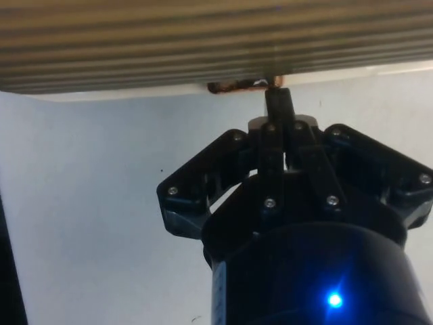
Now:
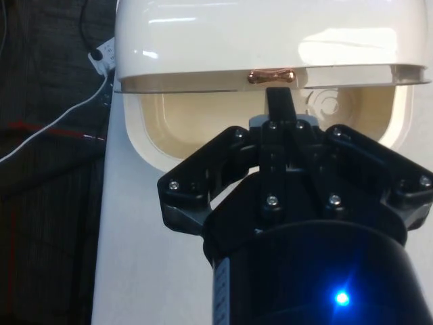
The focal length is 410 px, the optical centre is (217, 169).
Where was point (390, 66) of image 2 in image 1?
out of view
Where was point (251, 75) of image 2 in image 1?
out of view
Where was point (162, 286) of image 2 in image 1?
[106, 248]
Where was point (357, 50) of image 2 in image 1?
out of view
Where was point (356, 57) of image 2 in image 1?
out of view
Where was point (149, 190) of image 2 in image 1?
[58, 113]
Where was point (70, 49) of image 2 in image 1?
out of view
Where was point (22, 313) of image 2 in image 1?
out of view
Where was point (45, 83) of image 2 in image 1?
out of view
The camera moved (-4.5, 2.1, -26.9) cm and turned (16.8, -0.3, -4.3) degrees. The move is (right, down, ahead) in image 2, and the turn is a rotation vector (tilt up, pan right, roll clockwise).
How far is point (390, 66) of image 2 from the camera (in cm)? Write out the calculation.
In image 1: out of view, so can't triangulate
Depth ≈ 36.7 cm
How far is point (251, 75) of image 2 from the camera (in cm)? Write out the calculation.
In image 1: out of view, so can't triangulate
Depth ≈ 37.3 cm
